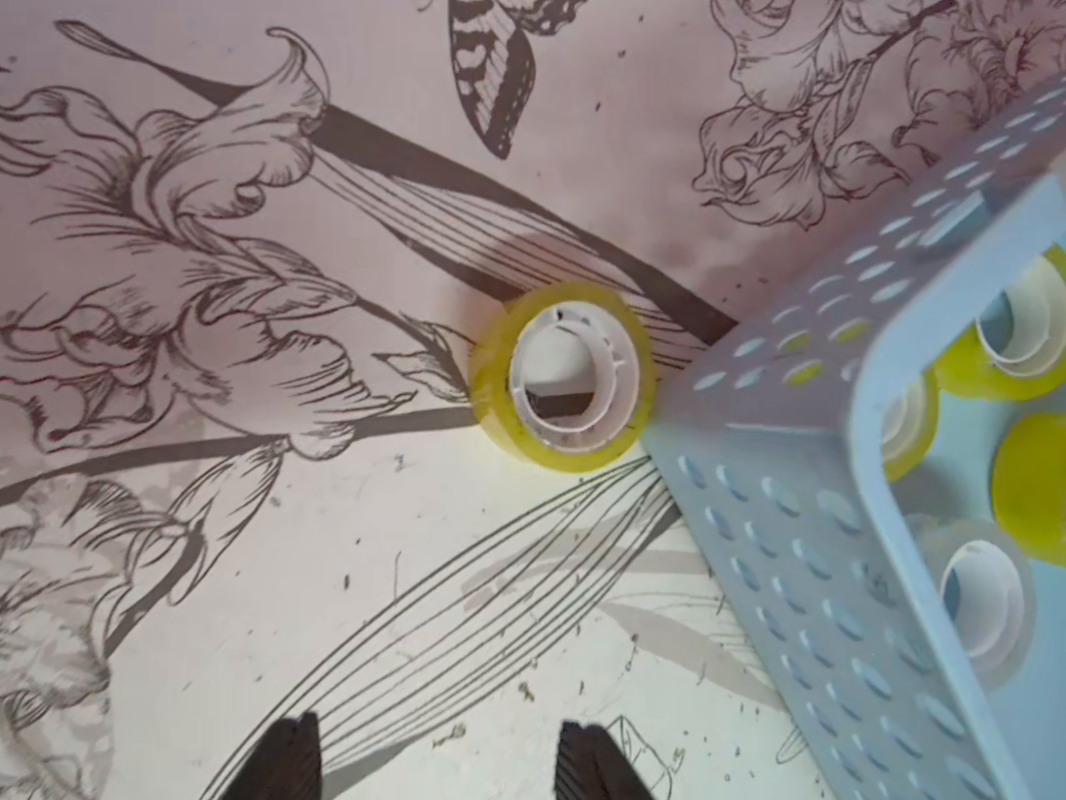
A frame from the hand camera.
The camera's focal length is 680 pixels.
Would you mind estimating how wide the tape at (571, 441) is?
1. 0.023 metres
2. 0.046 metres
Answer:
2.
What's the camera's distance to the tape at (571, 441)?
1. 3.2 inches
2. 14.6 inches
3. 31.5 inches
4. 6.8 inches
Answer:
4.
